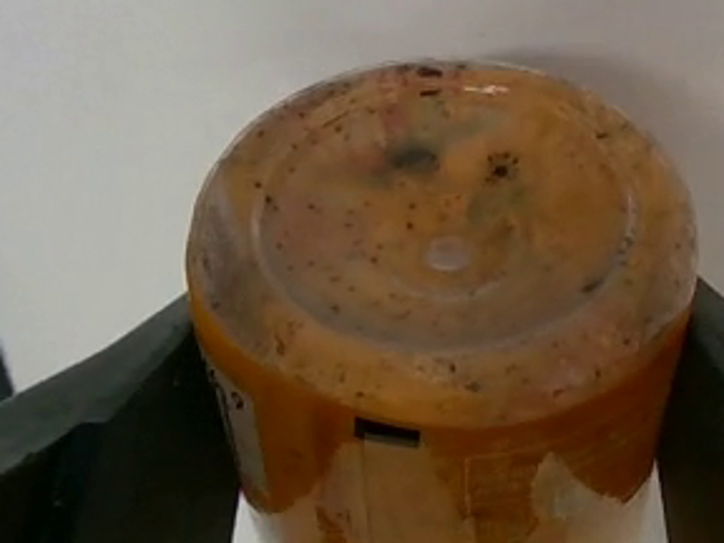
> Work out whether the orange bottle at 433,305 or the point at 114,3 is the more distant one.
The point at 114,3 is the farther one.
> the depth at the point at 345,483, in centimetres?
Depth: 12 cm.
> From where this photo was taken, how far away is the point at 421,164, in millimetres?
132 mm, roughly.
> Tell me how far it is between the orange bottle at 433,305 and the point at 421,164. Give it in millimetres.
Straight line: 22 mm.
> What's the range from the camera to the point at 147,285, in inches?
Approximately 10 in.
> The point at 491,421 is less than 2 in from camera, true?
no
